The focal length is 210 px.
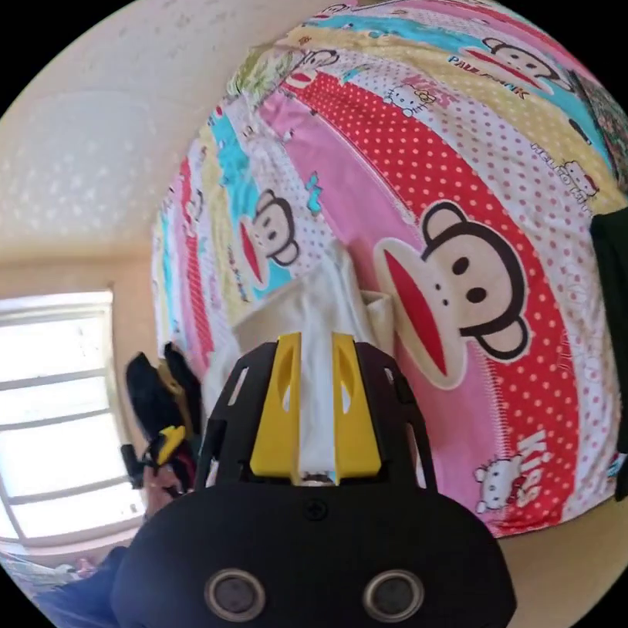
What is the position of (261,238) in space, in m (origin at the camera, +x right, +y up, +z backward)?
(-0.111, 0.162, -0.438)

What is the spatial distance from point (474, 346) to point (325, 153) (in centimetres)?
38.6

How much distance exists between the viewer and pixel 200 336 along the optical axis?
0.620 m

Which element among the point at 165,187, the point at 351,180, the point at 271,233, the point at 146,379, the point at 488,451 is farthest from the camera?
the point at 165,187

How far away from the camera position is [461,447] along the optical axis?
0.620 ft

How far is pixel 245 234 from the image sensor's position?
1.545 ft

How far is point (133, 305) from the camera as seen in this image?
1.261 m

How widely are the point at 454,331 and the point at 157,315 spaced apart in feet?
4.248

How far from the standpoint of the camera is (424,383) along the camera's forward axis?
0.233m

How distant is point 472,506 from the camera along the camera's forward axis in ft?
0.511

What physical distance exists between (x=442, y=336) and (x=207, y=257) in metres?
0.637

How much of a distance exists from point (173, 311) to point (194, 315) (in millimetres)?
257

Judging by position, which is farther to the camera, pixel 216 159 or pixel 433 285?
pixel 216 159

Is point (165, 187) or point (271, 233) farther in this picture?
point (165, 187)

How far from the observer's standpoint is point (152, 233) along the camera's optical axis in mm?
1233

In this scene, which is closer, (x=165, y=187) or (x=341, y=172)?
(x=341, y=172)

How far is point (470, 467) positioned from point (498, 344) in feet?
0.499

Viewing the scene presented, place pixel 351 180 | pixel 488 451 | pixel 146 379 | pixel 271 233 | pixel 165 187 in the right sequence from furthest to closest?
1. pixel 165 187
2. pixel 146 379
3. pixel 271 233
4. pixel 351 180
5. pixel 488 451

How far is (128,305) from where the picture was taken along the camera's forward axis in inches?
48.70

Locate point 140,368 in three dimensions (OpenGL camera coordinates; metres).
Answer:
(-0.622, -0.173, -0.604)

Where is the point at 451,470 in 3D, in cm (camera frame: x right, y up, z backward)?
(17.5, -18.8, -18.9)

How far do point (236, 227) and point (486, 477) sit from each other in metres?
0.663

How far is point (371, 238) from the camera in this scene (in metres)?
0.287
